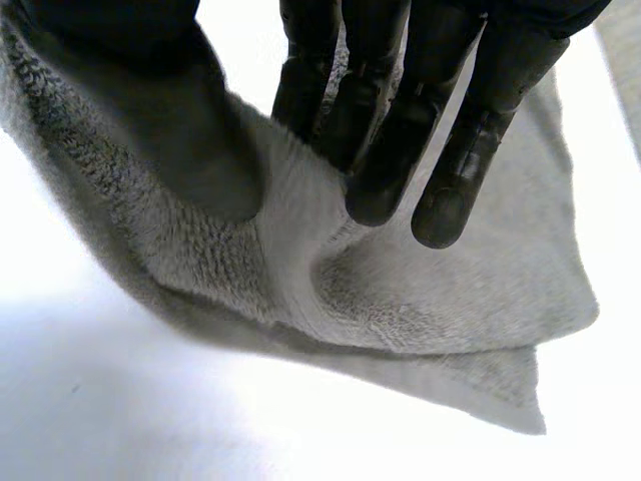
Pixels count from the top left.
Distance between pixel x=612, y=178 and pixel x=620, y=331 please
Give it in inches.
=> 9.3 inches
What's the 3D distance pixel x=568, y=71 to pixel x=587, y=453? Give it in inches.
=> 20.6 inches
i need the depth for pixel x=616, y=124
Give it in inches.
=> 24.1 inches
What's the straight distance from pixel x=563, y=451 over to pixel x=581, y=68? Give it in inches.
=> 22.9 inches
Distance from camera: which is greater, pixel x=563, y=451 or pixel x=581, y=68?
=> Pixel x=581, y=68
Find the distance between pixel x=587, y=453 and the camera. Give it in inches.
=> 11.7 inches
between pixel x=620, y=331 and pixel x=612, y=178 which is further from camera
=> Pixel x=612, y=178
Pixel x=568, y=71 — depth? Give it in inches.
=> 22.7 inches
